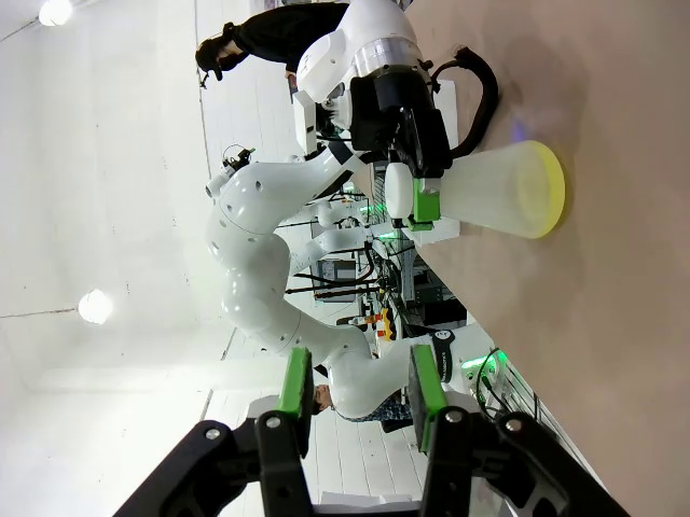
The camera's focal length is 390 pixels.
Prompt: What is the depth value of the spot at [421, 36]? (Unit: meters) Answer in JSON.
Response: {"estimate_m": 0.68}

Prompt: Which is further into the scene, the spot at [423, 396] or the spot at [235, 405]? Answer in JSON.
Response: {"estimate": "spot at [235, 405]"}

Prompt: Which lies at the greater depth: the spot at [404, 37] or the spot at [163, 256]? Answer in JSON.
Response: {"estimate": "spot at [163, 256]"}

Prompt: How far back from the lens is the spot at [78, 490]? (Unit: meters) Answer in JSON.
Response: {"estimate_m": 2.30}

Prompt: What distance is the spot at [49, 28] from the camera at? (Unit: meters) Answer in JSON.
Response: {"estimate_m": 3.22}

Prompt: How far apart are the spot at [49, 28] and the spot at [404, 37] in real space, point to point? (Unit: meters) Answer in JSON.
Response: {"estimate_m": 5.53}

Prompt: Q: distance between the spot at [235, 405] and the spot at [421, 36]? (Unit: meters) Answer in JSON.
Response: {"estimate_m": 3.59}

